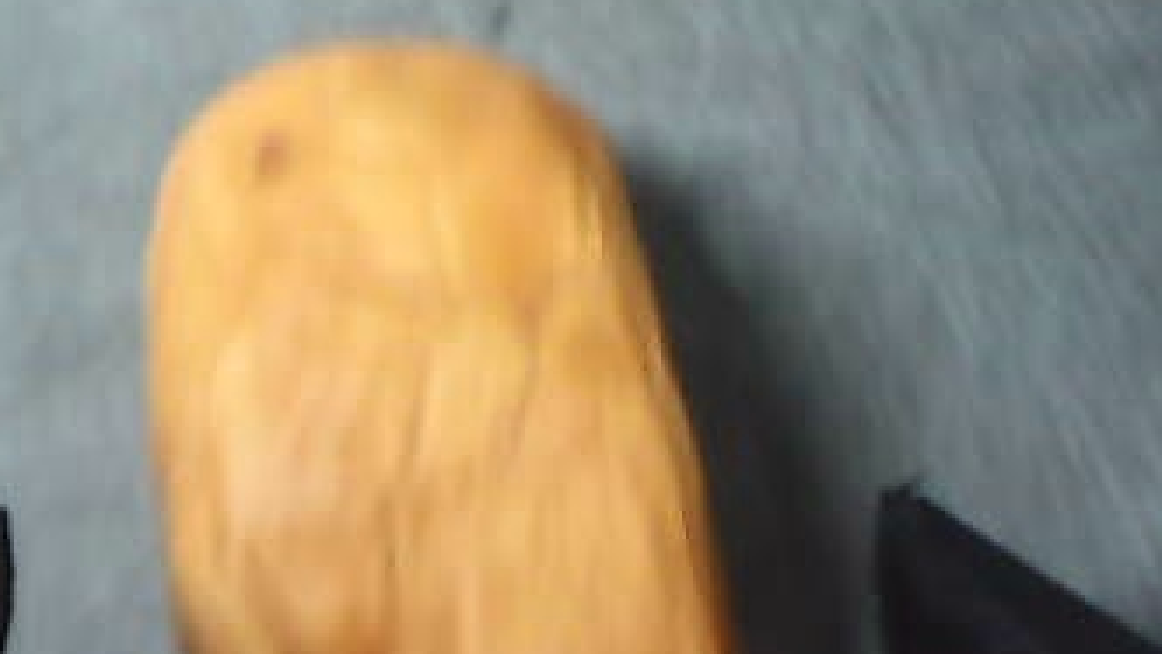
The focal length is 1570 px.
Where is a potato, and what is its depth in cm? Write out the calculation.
Pixel: (449, 529)
Endpoints: (173, 586), (704, 496)
Span in pixels = √((704 - 173)² + (586 - 496)²) = 539 px
Physical span ≈ 4.4 cm
Distance from the camera = focal length · physical span / span in pixels = 1570 · 4.4 / 539 = 12.8 cm
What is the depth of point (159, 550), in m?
0.17
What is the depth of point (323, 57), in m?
0.15
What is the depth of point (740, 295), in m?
0.17
